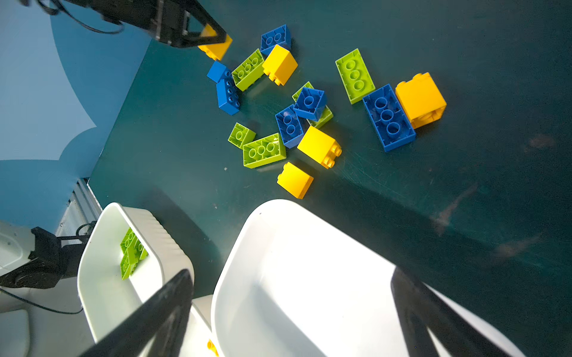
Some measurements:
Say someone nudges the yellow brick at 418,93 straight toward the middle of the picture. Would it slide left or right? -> Left
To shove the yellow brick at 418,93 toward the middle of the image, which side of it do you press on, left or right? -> Right
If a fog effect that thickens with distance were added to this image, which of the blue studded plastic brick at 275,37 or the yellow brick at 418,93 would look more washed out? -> The blue studded plastic brick
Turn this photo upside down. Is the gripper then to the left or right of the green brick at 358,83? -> Right
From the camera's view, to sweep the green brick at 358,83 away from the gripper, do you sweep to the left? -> No
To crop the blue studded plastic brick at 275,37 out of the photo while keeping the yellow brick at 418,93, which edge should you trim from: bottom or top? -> Top
